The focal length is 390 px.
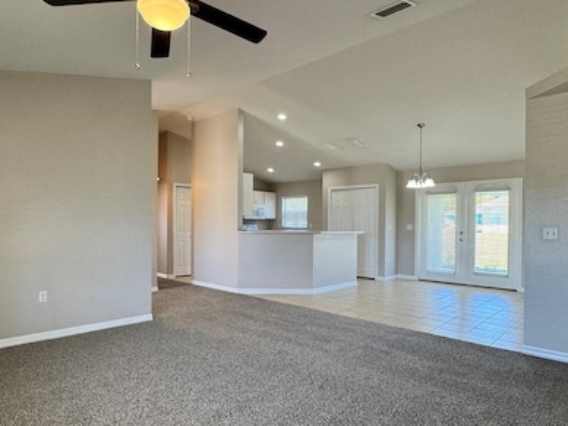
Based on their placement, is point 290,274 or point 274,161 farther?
point 274,161

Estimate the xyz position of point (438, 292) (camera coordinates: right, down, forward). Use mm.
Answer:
(2799, 1469, 7298)

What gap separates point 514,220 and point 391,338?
4834 millimetres

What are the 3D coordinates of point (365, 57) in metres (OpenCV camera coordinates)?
(0.95, -1.85, 4.83)

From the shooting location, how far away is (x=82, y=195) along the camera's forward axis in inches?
163

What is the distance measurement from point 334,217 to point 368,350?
5831mm

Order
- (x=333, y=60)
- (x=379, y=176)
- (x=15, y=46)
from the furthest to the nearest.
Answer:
(x=379, y=176) > (x=333, y=60) > (x=15, y=46)

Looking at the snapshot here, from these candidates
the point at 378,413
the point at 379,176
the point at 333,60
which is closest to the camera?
the point at 378,413

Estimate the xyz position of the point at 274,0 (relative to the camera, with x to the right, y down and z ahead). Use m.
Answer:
(-0.09, -1.60, 3.01)

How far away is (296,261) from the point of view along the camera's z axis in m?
6.93

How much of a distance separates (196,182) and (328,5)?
4862 millimetres

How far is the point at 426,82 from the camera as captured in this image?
17.0 ft

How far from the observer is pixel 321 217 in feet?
33.3

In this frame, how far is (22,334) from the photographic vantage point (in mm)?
3723

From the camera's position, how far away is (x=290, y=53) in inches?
162

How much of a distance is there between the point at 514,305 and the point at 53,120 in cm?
680

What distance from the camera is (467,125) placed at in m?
6.27

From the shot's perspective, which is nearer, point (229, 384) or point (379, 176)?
point (229, 384)

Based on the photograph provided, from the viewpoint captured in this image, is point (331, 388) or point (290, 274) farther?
point (290, 274)

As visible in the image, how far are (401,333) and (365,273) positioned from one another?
4.49 m

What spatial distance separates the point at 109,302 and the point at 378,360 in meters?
3.00

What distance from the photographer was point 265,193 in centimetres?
1080

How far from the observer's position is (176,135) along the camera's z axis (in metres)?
8.34
